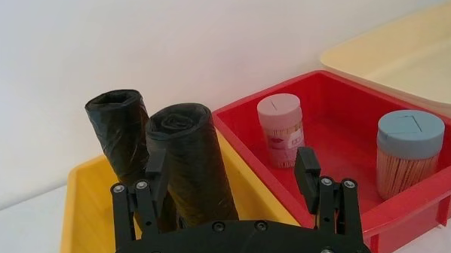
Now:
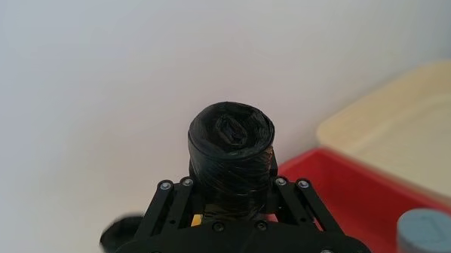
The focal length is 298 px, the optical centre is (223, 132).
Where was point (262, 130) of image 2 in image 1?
moved
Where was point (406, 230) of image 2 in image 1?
[384, 125]
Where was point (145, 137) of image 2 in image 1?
[145, 43]
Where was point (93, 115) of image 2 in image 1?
[95, 13]
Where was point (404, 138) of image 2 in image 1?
[417, 76]
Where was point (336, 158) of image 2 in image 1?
[335, 77]
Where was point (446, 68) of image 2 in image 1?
out of view
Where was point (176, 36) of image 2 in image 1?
out of view
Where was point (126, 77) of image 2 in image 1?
out of view
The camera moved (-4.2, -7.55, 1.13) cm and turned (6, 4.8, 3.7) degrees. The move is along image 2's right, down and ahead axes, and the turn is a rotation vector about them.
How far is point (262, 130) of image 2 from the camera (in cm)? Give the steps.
Match in image 1: it moved, so can't triangulate
Depth ≈ 14.9 cm
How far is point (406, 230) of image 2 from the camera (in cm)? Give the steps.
Match in image 1: (384, 125)
Lens distortion: small
With the camera's turn undone = (384, 125) rotated by (-6, -4.8, -3.7) degrees = (353, 147)
Shift in y = 147 − 230 = -83 px
Pixels from centre = 147 − 132 = 15 px
Depth = (focal length × move down − pixels from centre × move ahead) / shift = (298 × (-7.55) − 15 × 1.13) / (-83) = (-2249.9 − 16.95) / (-83) = -2266.85 / (-83) = 27.3 cm
